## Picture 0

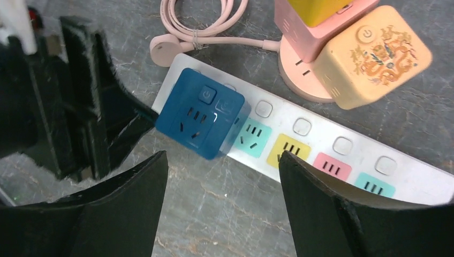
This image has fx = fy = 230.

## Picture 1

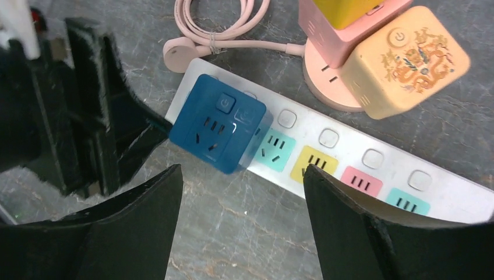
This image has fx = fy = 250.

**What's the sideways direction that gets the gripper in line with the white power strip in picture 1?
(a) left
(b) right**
(b)

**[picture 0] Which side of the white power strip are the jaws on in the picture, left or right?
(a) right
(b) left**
(b)

